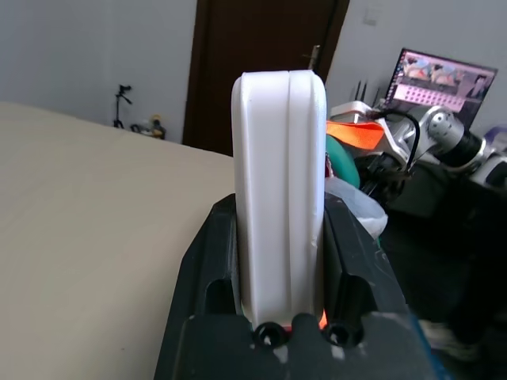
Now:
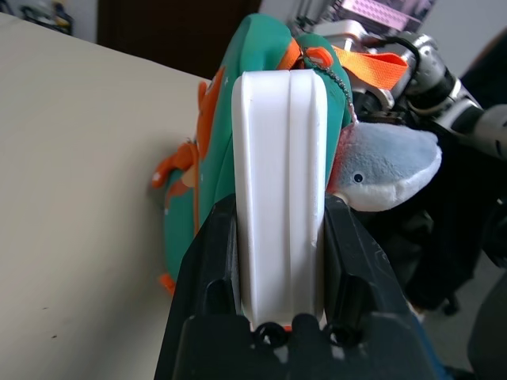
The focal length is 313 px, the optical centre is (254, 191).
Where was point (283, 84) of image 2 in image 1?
moved
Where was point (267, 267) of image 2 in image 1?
moved
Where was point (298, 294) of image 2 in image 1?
moved
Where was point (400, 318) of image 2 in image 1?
on the gripper
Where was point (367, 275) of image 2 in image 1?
on the gripper
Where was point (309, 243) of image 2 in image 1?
moved
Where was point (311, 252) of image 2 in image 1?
moved
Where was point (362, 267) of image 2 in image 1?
on the gripper
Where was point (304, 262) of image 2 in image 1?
moved
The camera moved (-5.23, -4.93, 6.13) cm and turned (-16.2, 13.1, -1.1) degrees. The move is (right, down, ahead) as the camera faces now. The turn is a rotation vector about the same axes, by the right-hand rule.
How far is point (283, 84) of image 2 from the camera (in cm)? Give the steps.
Match in image 1: it moved, so can't triangulate
Estimated depth: about 9.3 cm
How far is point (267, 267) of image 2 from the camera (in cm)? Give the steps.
Match in image 1: it moved, so can't triangulate
Estimated depth: about 10.0 cm
